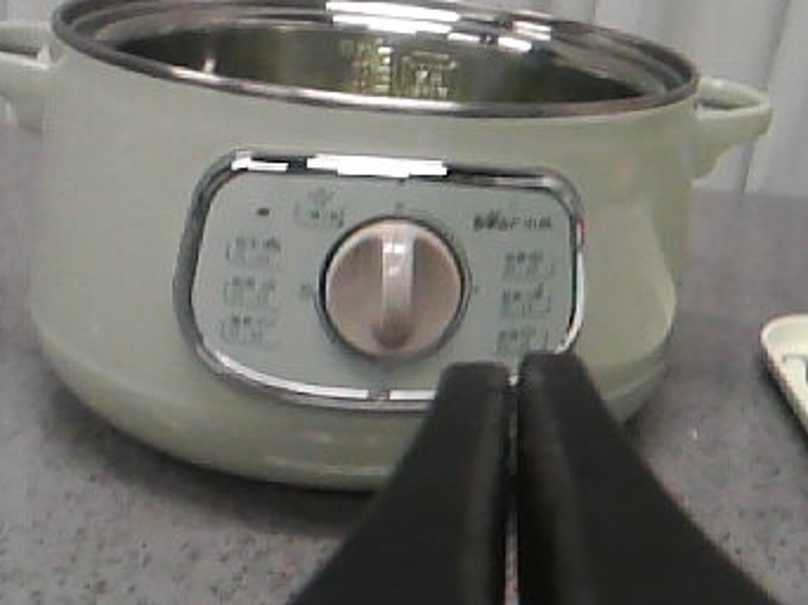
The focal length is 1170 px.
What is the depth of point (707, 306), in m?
0.584
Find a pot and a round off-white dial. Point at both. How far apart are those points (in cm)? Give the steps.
Pot: at (313, 197), depth ≈ 32.9 cm
Round off-white dial: at (393, 280), depth ≈ 32.2 cm
Gap in the image plane ≈ 3.2 cm
Depth gap = 32.9 - 32.2 = 0.7 cm
Distance = sqrt(gap in the image plane^2 + depth gap^2) = sqrt(3.2^2 + 0.7^2) = 3.3 cm
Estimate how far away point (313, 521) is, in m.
0.368
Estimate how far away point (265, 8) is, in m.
0.523
